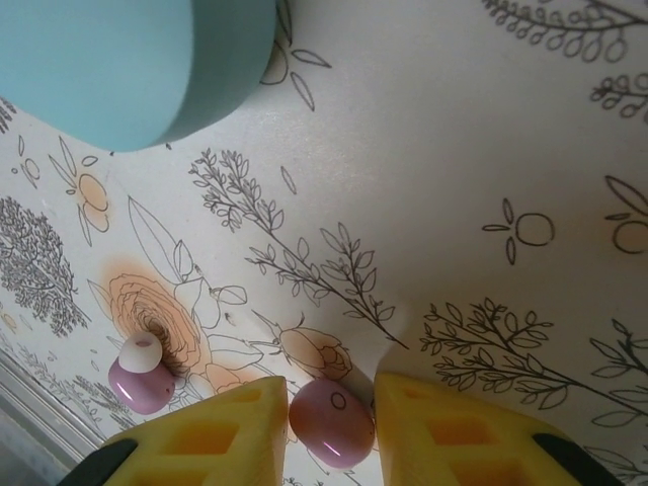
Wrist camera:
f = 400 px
Estimate the true distance between the teal case at x=123, y=61 and the pink earbud at x=331, y=426. I need it in centimetres. Round it. Roughly 8 cm
What's the depth of the teal case at x=123, y=61 in this frame in centimetres? Round it. Roughly 5 cm
Verify: the spot at pixel x=353, y=346 has smaller depth from the camera than the spot at pixel x=50, y=401. Reply YES or NO. YES
What depth does the camera see the pink earbud at x=331, y=426 at in centimetres? Round it. Roughly 9 cm
Give the depth of the spot at pixel x=153, y=157 relative to the camera. I need it in centimetres. Round it. Roughly 9 cm
Can you tell if the spot at pixel x=506, y=389 is closer to the camera than the spot at pixel x=110, y=198? Reply YES or NO. YES
Does the spot at pixel x=237, y=313 or the spot at pixel x=312, y=170 sit farther from the camera? The spot at pixel x=237, y=313
